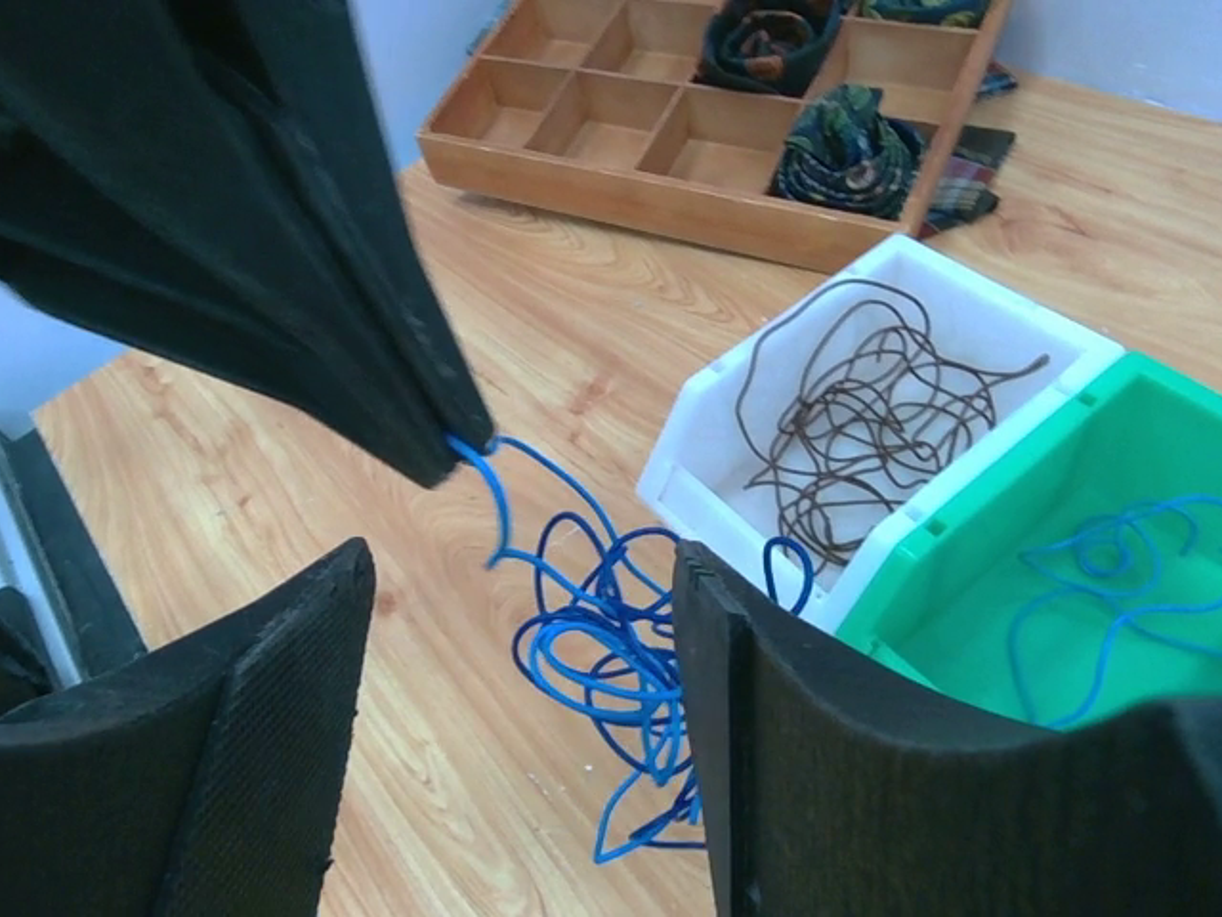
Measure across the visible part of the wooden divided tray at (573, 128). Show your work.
Physical size ≈ 35.6 cm
Edges: (419, 136), (957, 136)
Size in the image = 957 − 419 = 538 px
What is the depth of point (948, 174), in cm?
52.7
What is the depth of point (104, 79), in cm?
8.0
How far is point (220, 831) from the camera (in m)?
0.08
